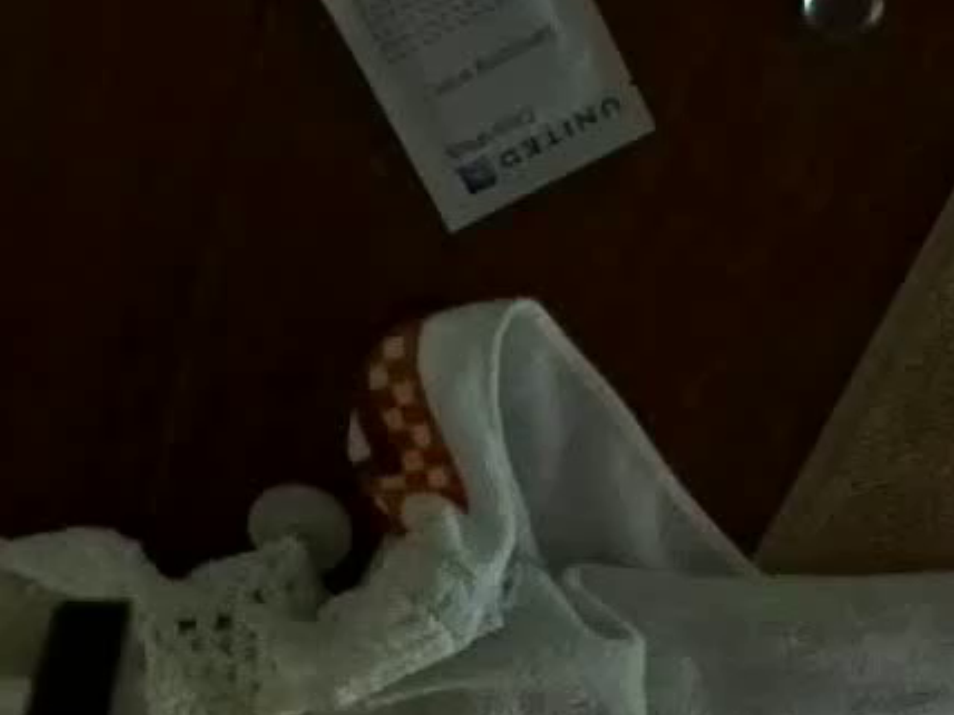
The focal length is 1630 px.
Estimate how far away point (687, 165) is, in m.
0.46
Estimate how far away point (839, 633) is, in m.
0.50
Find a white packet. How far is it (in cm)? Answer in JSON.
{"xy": [466, 10], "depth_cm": 44.5}
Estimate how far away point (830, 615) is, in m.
0.50
